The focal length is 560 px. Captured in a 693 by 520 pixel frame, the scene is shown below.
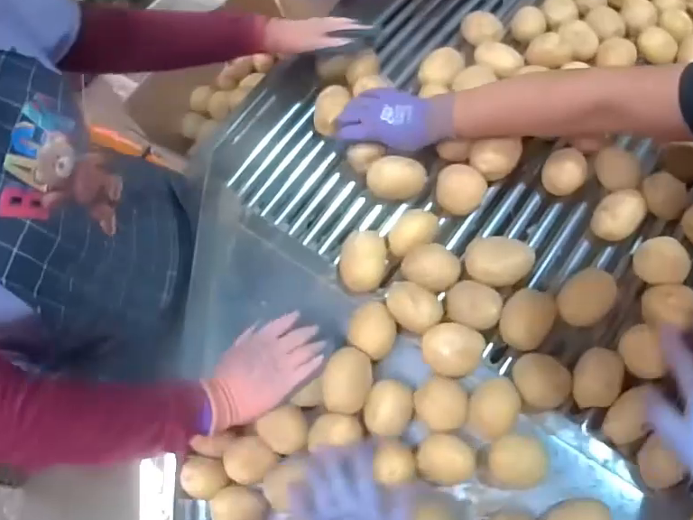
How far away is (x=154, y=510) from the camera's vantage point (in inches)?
23.35

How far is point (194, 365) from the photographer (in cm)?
70.8

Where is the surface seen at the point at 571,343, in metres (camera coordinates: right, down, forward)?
(0.254, 0.092, 0.589)

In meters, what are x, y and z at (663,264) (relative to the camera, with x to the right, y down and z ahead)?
(0.357, -0.001, 0.556)

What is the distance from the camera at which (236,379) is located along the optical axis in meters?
0.57

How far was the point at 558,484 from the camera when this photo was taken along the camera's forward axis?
54.6 cm

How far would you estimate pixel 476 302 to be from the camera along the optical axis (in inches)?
23.36

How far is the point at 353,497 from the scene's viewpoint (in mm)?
529

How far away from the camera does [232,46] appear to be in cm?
68.2

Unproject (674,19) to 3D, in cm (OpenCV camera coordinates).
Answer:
(48.0, -37.7, 67.6)

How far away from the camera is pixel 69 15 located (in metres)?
0.56

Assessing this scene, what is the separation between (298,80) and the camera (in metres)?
0.85
